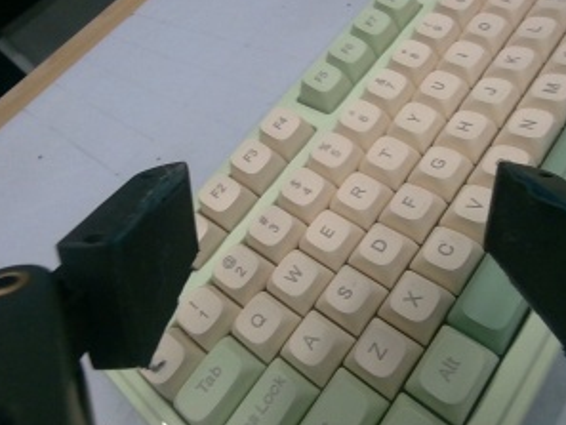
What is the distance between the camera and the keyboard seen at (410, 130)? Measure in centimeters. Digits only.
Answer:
15.3
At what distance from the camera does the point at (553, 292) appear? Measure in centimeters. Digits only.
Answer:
7.9
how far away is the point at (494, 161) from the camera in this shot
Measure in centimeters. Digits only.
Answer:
13.5
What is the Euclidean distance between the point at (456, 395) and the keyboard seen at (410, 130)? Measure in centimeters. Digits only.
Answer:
9.3
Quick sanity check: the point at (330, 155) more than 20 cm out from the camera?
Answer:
No.
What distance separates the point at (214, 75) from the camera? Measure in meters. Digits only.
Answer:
0.278
